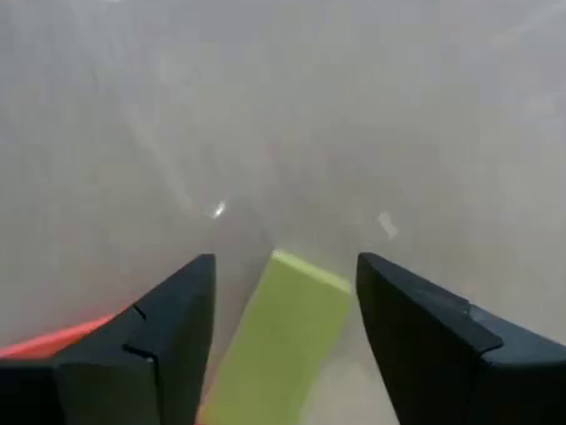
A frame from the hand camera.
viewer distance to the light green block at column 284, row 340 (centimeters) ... 13.9
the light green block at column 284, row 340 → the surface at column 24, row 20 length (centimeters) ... 15.3
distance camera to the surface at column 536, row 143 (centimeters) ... 14.6
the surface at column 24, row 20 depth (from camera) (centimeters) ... 14.6
